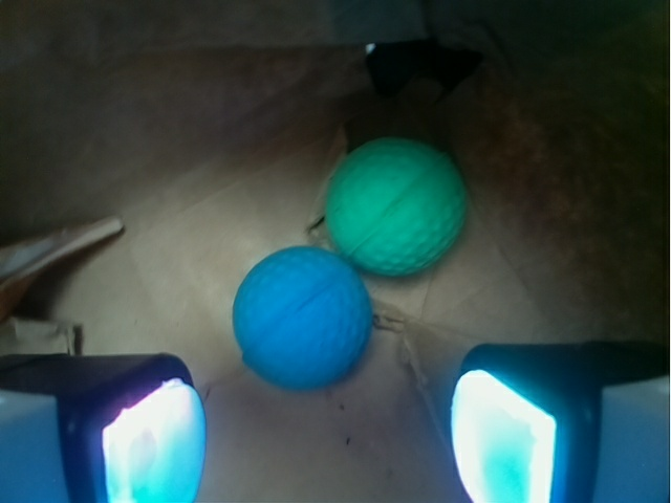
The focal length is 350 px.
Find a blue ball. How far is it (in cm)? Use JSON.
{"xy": [301, 306], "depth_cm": 8.8}
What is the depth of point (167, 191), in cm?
12.6
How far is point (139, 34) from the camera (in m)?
0.08
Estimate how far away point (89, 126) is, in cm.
10.4
